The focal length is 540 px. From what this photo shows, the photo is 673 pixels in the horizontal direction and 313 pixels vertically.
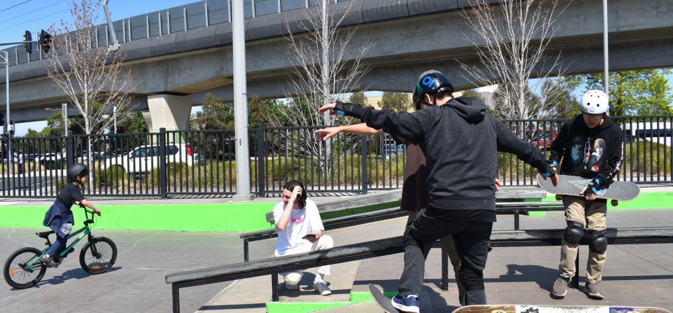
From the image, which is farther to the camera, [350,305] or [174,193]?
[174,193]

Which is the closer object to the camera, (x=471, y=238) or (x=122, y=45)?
(x=471, y=238)

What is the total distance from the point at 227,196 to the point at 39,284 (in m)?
5.15

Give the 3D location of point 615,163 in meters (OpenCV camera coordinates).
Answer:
(2.42, 0.06, 4.72)

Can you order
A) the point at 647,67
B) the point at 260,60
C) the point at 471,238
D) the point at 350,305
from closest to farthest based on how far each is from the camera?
1. the point at 471,238
2. the point at 350,305
3. the point at 647,67
4. the point at 260,60

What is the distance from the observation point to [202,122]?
33.6 metres

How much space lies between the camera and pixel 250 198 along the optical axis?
34.4 feet

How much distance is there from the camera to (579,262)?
6.29m

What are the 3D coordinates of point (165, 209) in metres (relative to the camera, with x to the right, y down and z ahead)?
(-3.19, 0.98, 10.18)

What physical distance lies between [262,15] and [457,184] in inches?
799

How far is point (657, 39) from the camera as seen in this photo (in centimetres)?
1942

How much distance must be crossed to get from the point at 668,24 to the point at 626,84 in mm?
18620

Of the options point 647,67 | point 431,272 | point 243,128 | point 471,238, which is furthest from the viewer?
point 647,67

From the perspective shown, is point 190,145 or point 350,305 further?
point 190,145

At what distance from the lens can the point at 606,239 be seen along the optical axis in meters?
4.69

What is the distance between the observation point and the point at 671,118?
416 inches

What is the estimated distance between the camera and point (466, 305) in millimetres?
3508

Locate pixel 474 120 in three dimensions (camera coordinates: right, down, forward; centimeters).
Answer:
(85, -22, 336)

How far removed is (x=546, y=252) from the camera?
691cm

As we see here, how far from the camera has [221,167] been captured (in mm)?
12898

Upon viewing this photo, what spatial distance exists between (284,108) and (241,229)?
24.4m

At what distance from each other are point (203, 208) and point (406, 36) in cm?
1292

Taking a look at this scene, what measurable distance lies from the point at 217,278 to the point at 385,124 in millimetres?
2124
